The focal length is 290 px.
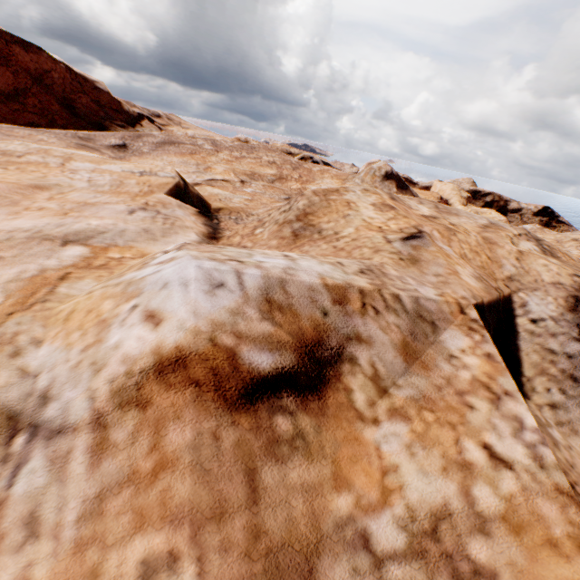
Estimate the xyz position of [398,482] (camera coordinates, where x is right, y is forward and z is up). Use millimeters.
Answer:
(967, 2590, -1720)

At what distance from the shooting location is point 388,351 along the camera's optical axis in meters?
3.49

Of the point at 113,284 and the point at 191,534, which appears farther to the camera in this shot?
the point at 113,284

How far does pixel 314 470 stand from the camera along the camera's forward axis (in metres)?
2.43

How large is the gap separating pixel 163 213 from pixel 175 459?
21.3 ft

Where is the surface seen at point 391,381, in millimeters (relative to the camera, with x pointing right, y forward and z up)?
(1168, 3322, -1043)

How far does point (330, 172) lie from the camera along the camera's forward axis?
26.0 m

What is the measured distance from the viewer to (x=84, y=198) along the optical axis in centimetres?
695

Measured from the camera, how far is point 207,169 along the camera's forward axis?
17922 millimetres

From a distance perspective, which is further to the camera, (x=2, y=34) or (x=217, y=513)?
(x=2, y=34)

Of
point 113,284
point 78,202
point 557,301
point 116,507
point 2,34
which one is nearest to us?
point 116,507

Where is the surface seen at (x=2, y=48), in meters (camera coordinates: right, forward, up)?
(-21.64, 21.81, 18.17)

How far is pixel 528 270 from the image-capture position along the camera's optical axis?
20.7ft

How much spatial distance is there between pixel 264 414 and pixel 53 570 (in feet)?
5.27

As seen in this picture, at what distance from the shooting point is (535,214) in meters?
52.5

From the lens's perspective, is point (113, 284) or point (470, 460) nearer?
point (470, 460)

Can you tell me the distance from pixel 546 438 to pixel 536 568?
2.67 metres

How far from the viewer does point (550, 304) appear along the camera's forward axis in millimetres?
5672

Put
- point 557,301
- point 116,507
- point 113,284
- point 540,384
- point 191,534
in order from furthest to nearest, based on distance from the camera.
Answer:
point 557,301, point 540,384, point 113,284, point 116,507, point 191,534

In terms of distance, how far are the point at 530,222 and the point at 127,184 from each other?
65.8m

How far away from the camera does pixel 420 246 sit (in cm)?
562

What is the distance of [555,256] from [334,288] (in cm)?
718

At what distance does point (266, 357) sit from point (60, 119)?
3224cm
